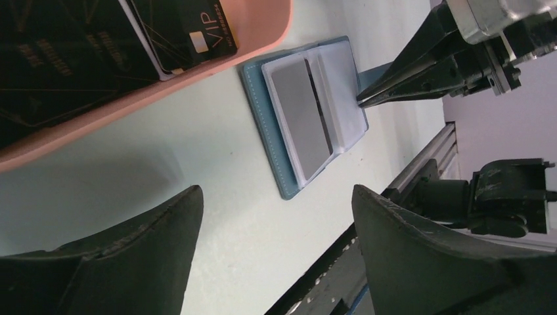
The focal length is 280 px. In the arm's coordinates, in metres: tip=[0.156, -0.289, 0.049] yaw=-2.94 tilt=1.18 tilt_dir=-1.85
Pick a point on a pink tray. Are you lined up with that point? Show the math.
Pink tray: at (260, 18)
Going straight down, the gripper lands at: (225, 190)
Offset right in the picture ≈ 0.006 m
Offset up in the picture ≈ 0.107 m
Picture right, in the arm's axes = (cos(yaw), sin(yaw)) = (cos(-2.94), sin(-2.94)) = (-0.980, -0.200)
Picture up, in the arm's axes = (-sin(yaw), cos(yaw)) = (0.200, -0.980)
Move = offset right · picture right + offset up · picture up = 0.006 · (-0.980, -0.200) + 0.107 · (0.200, -0.980) = (0.016, -0.106) m
Goal = tip + move = (0.156, -0.289) + (0.016, -0.106) = (0.172, -0.395) m
Distance to move = √(0.016² + (-0.106)²) = 0.107 m
Lined up (within 0.02 m)? 0.107 ≥ 0.02, so no
